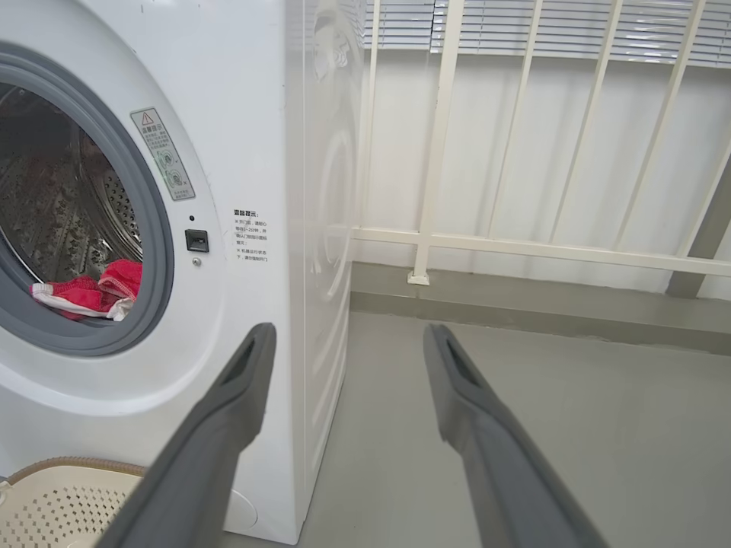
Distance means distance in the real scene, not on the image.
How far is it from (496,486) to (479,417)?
1.5 centimetres

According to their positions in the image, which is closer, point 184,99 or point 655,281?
point 184,99

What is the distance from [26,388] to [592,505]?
902 mm

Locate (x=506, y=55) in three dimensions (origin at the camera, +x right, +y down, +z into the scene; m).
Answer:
(0.425, -0.664, 1.208)

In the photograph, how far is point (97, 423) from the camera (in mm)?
448

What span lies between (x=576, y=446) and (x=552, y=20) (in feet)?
3.707

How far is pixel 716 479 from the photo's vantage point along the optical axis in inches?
28.15

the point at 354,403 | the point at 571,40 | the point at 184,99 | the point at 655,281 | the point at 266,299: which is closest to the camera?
the point at 184,99

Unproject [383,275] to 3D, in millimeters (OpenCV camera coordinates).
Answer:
(59, 5, 1368)

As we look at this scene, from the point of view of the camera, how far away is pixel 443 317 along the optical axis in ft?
4.022

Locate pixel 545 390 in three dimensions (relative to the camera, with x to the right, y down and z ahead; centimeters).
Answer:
(44.8, 29.2, 94.6)

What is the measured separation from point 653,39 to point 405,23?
0.676m

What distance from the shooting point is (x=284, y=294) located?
1.147 feet

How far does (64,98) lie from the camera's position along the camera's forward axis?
31.9 centimetres

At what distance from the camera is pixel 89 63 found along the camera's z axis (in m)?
0.310

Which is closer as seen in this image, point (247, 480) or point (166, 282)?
point (166, 282)

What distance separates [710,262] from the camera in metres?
1.247

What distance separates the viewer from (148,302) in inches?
15.29

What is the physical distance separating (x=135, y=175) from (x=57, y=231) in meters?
0.482

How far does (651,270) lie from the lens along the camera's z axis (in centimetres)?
138.2

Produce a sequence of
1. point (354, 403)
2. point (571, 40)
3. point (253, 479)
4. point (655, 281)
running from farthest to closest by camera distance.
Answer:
point (655, 281)
point (571, 40)
point (354, 403)
point (253, 479)

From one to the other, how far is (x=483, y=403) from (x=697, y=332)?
4.766ft

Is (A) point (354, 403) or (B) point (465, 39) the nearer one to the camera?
(A) point (354, 403)
